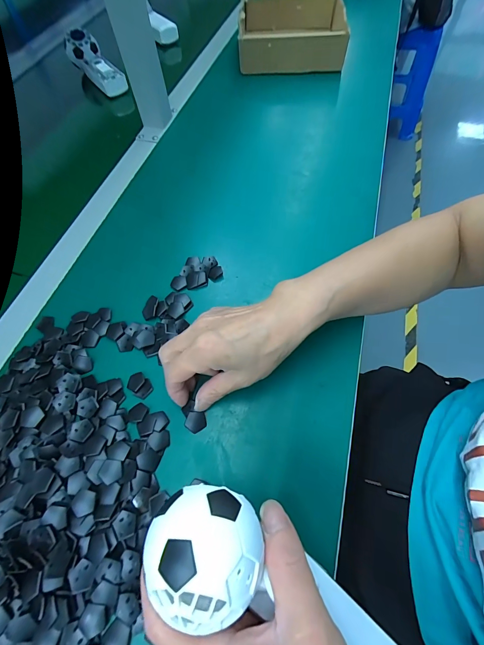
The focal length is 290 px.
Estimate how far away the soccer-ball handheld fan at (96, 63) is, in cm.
56.1
